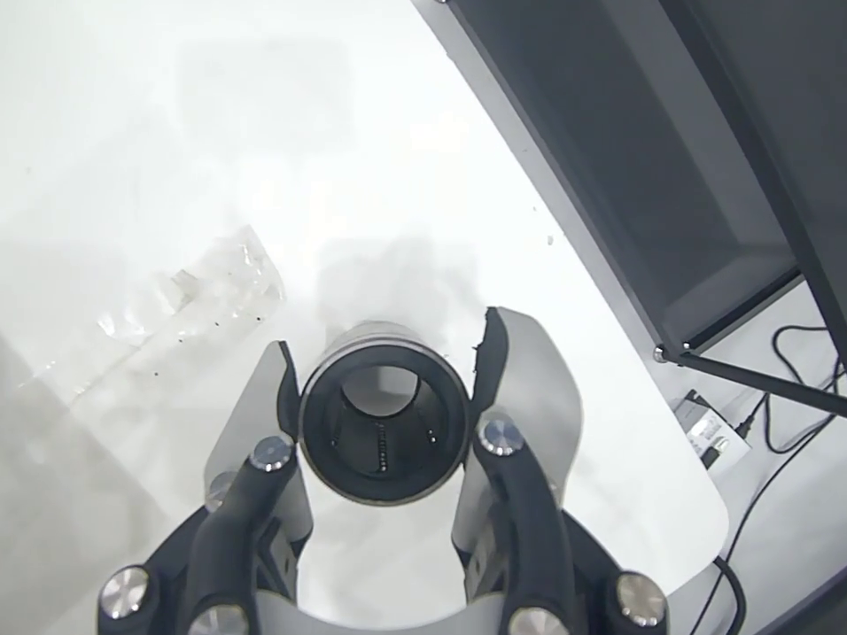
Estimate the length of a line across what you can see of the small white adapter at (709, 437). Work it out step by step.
Real size ≈ 14.9 cm
Edge pixels: (678, 404), (734, 463)
Apparent size = √((734 − 678)² + (463 − 404)²) = 81 px
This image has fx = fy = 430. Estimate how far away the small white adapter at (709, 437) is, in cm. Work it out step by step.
Distance = focal length × real size / apparent size = 430 × 14.9 / 81 = 79.1 cm
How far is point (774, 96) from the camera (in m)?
0.349
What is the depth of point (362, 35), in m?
0.169
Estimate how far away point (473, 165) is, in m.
0.181
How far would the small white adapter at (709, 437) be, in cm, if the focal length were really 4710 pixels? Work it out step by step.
Distance = focal length × real size / apparent size = 4710 × 14.9 / 81 = 866.4 cm
